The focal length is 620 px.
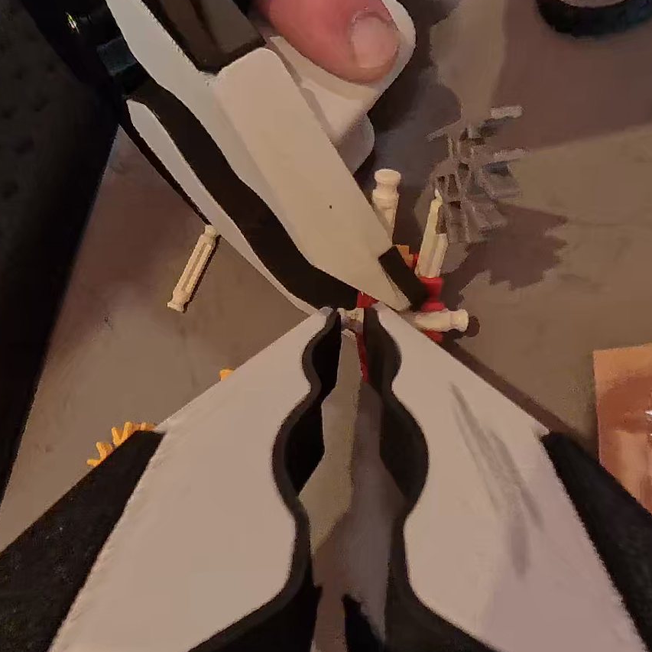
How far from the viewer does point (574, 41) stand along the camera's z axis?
184mm

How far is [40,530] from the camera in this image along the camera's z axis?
0.08 meters

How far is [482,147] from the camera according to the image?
0.620ft

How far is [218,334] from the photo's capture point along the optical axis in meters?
0.21

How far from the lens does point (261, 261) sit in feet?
0.58

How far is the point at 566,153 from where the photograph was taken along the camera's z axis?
0.17 metres

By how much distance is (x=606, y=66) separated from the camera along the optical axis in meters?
0.18

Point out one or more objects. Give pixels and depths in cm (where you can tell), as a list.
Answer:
- grey connector [476, 172]: 18.5 cm
- red connector [366, 303]

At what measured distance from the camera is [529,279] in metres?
0.16
